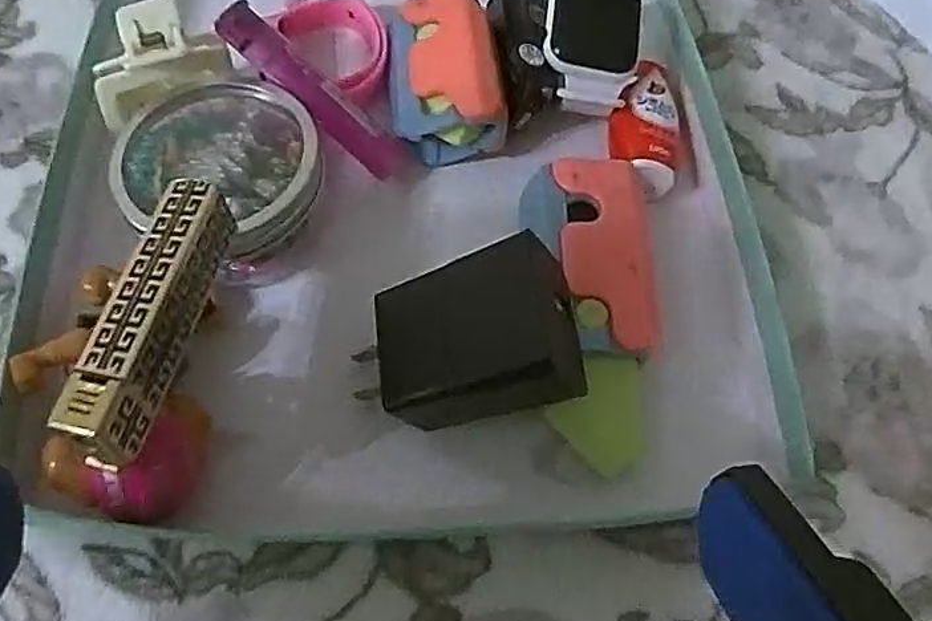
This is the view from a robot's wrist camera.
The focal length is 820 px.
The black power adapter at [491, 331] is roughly 56 mm across.
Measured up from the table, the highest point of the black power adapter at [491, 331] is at 50 mm.
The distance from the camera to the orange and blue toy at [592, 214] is 257 mm.
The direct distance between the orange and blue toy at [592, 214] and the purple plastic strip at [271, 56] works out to 118 mm.
